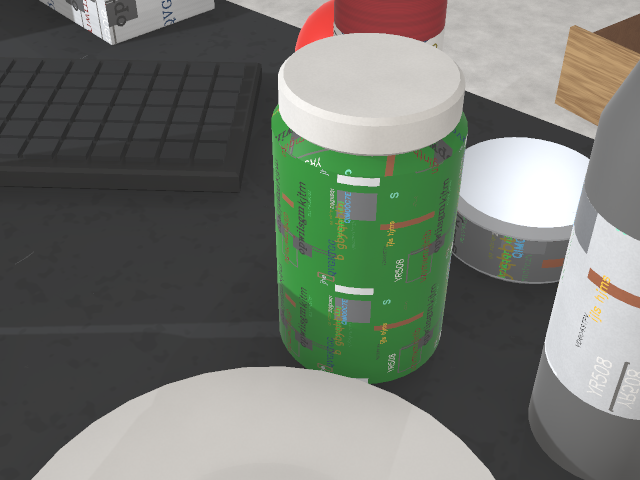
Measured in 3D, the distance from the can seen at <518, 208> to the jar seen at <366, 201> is 13.1 cm.
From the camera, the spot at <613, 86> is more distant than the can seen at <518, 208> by 92.6 cm.
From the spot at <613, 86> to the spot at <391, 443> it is 113.8 cm.
